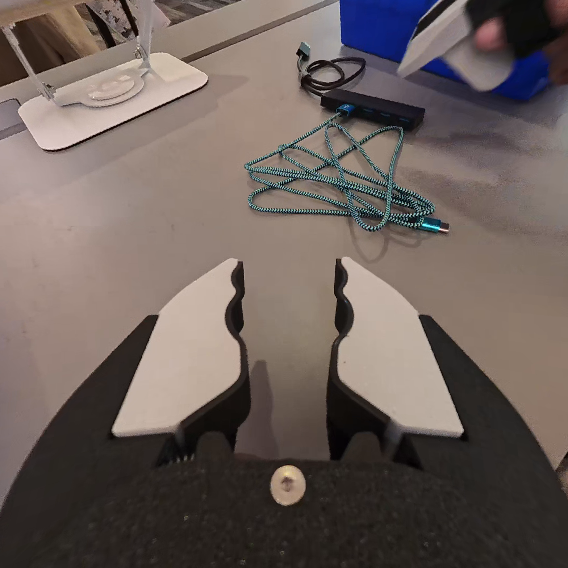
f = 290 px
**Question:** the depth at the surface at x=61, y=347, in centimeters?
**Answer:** It's 20.1 centimeters away.

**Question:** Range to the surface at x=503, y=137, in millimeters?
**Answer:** About 267 millimeters from the camera.

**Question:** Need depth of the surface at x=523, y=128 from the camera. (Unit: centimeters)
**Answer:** Looks like 27.1 centimeters.

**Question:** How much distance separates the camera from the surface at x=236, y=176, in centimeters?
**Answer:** Depth: 28.1 centimeters.

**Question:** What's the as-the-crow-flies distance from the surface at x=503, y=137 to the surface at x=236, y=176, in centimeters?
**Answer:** approx 25.5 centimeters

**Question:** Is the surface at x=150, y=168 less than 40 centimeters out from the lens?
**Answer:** Yes

